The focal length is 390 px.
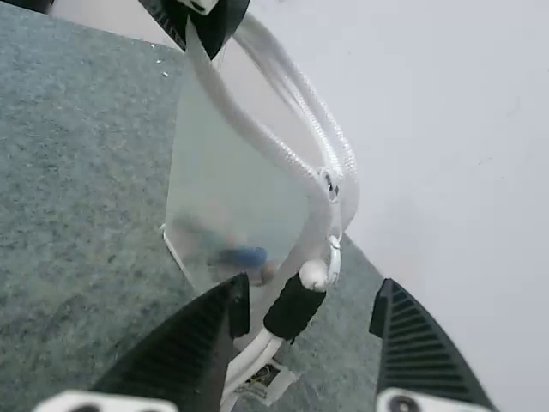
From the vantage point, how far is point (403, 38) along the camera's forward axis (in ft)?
1.468

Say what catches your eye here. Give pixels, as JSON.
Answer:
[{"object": "metal slider", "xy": [330, 184]}]

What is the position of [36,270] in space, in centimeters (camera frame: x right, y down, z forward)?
(-15.8, 4.1, 24.9)

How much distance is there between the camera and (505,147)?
388 millimetres

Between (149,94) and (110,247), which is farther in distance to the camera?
(149,94)

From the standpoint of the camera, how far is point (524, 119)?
376 mm

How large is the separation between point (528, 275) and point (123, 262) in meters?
0.371

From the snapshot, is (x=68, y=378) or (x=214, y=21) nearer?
(x=214, y=21)

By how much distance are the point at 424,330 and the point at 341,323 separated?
281 mm

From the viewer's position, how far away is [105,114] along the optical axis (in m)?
0.392

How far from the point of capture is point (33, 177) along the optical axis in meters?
0.295

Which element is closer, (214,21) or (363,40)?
(214,21)

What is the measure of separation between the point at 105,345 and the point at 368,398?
21.2 centimetres

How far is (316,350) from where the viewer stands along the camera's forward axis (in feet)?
1.077

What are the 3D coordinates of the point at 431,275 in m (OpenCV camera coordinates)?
(0.168, 0.078, 0.440)

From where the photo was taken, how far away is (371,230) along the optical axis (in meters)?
0.481

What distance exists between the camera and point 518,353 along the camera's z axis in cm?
38.7

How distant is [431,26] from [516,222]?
229 millimetres
